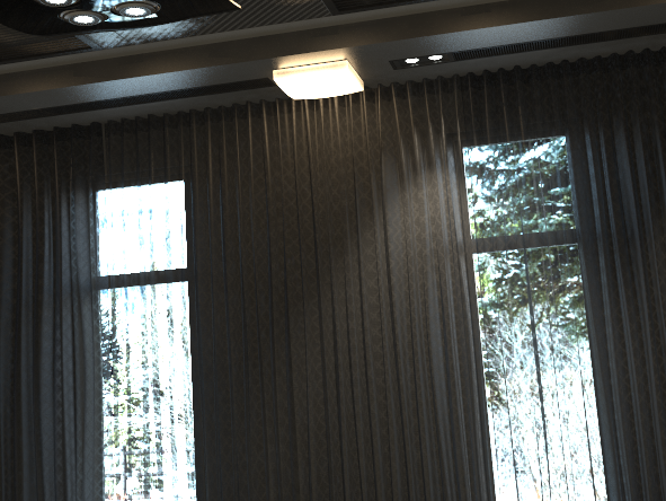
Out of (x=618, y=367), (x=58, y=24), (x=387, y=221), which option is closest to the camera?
(x=58, y=24)

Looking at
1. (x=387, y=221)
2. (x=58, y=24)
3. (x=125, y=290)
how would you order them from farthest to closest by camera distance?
1. (x=125, y=290)
2. (x=387, y=221)
3. (x=58, y=24)

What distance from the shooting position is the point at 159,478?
6800mm

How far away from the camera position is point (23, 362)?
283 inches

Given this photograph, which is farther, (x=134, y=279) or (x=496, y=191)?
(x=134, y=279)

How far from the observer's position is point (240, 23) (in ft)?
19.7

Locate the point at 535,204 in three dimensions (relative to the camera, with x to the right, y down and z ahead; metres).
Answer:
(1.32, -0.30, 6.45)

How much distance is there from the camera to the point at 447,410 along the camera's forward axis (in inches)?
259

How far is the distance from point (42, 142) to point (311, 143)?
2059mm

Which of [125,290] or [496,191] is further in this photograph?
[125,290]

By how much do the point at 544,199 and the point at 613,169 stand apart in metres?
0.47

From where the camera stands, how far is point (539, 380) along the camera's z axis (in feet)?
20.8

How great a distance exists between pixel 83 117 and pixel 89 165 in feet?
1.14

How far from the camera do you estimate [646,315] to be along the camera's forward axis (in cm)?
620

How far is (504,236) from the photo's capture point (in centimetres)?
651

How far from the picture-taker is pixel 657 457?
6226mm

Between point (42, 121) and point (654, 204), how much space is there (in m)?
4.34

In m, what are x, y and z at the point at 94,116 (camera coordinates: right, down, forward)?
(-1.74, -0.98, 7.29)

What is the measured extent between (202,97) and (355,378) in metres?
2.22

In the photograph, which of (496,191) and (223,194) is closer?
(496,191)

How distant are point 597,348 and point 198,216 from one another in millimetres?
2833

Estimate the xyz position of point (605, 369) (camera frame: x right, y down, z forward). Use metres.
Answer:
(1.70, 0.74, 6.25)

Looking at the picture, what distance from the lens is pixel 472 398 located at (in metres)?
6.40
